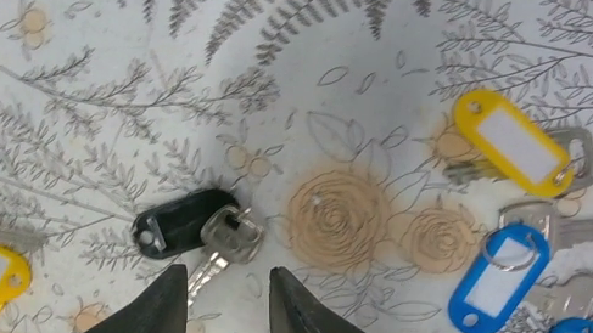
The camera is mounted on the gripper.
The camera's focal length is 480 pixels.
The answer for where the blue-tagged key seen at (502, 274) is vertically in the image relative to the yellow-tagged key seen at (510, 140) is down.
To be in the horizontal centre of the wrist-camera image, the yellow-tagged key seen at (510, 140) would need to be nudged to the left.
